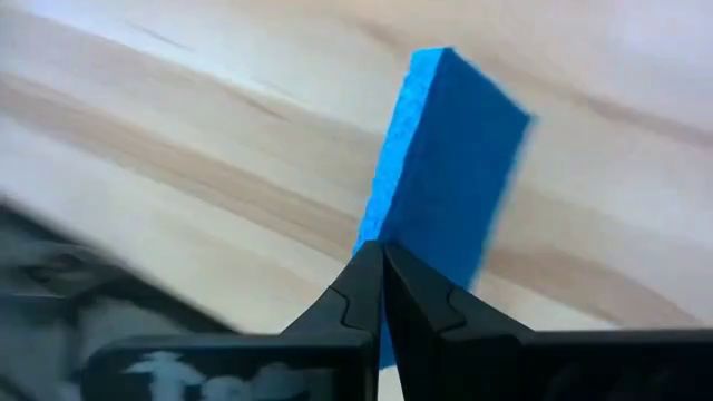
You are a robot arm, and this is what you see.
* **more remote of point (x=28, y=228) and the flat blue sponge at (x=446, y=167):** point (x=28, y=228)
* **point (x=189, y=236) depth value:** 0.21 metres
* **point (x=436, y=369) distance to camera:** 0.06 metres
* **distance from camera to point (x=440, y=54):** 0.10 metres
